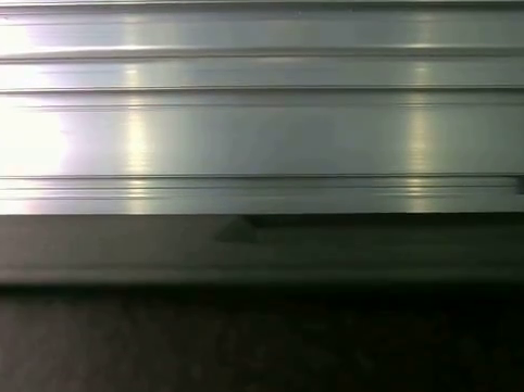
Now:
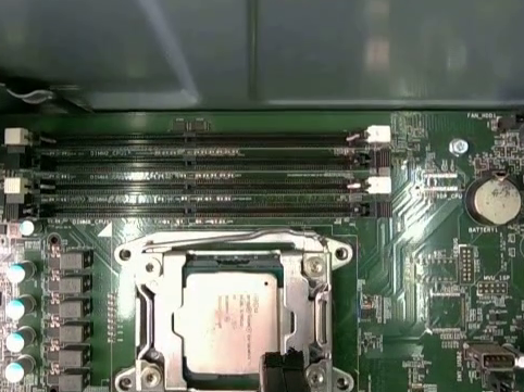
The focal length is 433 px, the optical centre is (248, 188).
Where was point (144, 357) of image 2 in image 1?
out of view
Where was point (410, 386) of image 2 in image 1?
out of view
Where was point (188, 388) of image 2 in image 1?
out of view
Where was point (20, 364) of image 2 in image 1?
out of view
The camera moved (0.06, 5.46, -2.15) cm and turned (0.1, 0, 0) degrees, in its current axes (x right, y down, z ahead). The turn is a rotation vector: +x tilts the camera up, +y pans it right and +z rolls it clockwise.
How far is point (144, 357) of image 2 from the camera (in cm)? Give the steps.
Match in image 1: out of view, so can't triangulate
Estimated depth ≈ 18.3 cm
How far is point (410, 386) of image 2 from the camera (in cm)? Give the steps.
Match in image 1: out of view, so can't triangulate
Estimated depth ≈ 18.5 cm
